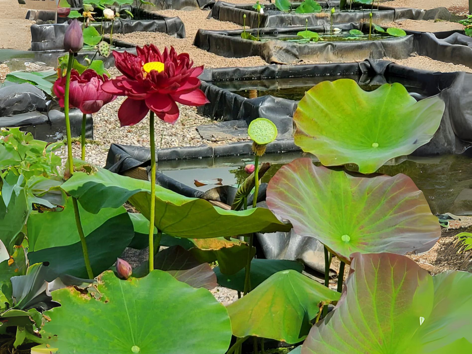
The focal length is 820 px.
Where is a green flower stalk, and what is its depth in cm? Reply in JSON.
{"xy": [73, 48], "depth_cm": 180.9}
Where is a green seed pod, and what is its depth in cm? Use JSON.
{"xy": [261, 134], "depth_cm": 191.5}
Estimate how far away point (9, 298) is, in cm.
180.3
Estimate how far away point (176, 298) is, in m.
1.78
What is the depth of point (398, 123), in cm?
204.3
